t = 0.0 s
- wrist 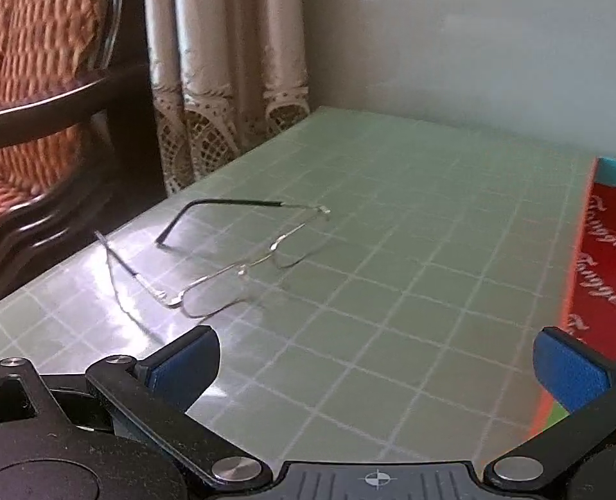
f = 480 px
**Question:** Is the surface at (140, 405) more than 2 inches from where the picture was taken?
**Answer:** Yes

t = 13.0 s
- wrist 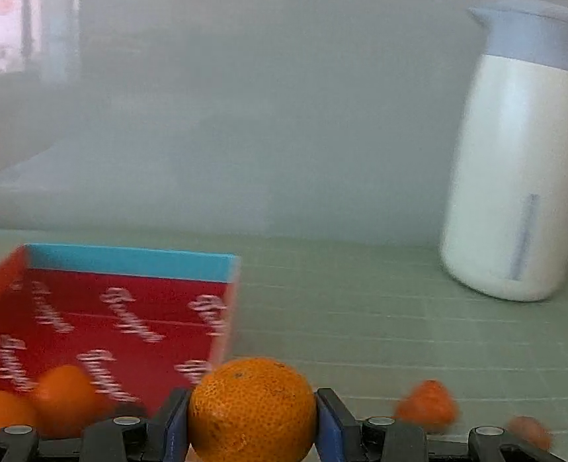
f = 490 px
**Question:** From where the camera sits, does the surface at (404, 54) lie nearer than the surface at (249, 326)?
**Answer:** No

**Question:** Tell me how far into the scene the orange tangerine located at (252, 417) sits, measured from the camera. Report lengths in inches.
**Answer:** 4.5 inches

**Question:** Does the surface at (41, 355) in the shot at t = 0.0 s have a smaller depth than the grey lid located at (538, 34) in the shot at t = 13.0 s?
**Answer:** Yes

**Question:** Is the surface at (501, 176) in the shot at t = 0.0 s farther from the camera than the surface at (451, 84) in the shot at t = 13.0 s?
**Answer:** No

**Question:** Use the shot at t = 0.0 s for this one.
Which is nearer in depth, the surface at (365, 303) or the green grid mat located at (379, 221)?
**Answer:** The surface at (365, 303)

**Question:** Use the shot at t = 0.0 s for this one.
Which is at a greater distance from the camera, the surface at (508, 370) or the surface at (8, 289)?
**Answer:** The surface at (8, 289)

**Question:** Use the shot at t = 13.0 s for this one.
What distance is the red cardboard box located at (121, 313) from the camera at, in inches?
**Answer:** 14.0 inches

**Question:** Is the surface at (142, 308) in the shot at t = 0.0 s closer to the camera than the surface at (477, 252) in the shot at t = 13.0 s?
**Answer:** Yes

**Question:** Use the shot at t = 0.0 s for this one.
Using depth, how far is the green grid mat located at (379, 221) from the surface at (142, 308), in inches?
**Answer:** 7.2 inches

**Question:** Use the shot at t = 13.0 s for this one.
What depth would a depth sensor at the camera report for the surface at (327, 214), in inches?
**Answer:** 21.3 inches

